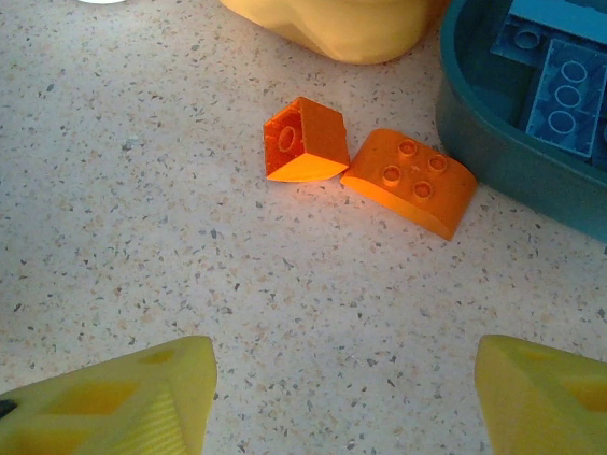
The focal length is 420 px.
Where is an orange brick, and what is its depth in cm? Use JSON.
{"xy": [395, 170], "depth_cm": 20.0}
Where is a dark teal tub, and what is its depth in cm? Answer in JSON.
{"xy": [584, 196], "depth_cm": 16.4}
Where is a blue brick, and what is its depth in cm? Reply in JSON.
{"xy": [538, 18], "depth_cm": 21.5}
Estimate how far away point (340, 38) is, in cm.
20.9
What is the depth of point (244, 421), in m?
0.180
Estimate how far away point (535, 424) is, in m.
0.067
